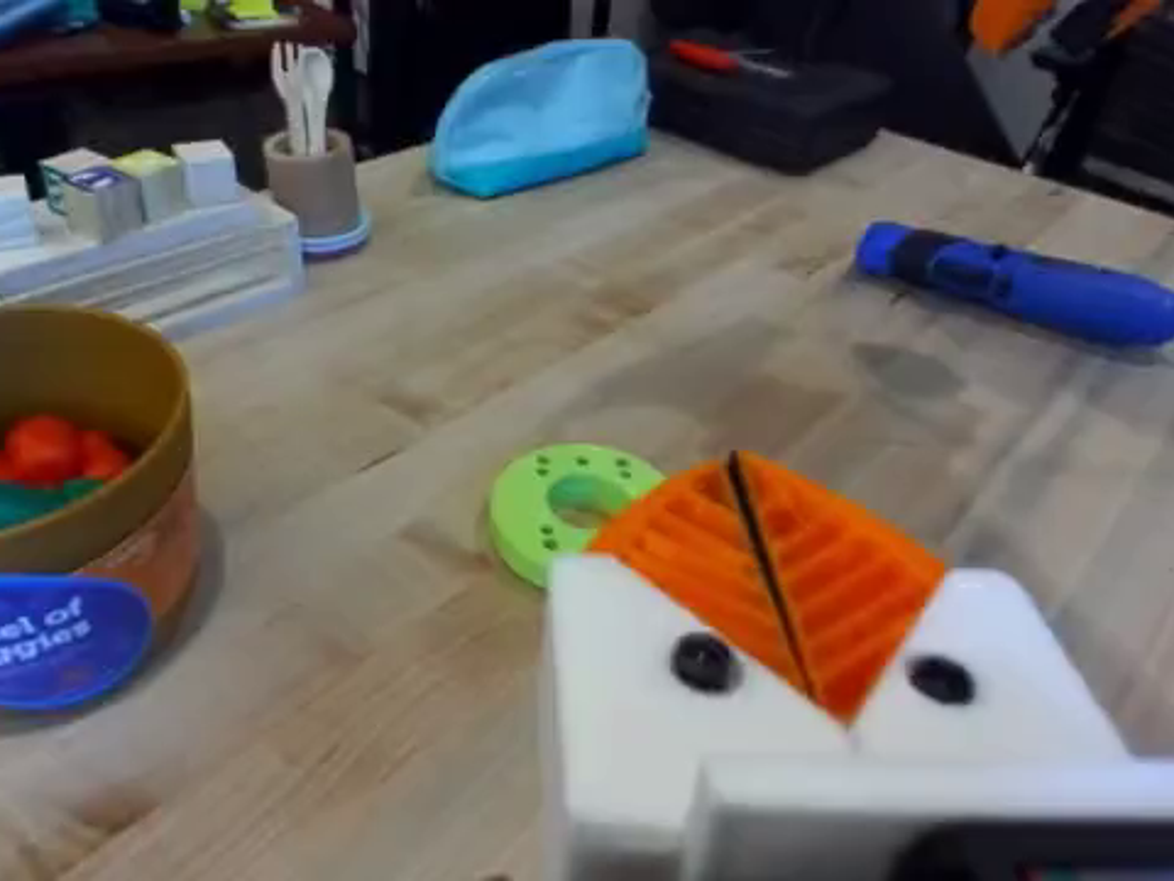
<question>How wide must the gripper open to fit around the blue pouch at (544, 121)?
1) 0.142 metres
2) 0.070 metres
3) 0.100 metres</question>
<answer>3</answer>
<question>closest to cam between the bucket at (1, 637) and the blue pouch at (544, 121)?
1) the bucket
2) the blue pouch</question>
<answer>1</answer>
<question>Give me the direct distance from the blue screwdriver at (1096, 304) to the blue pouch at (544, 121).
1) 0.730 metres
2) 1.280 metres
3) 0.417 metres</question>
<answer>3</answer>
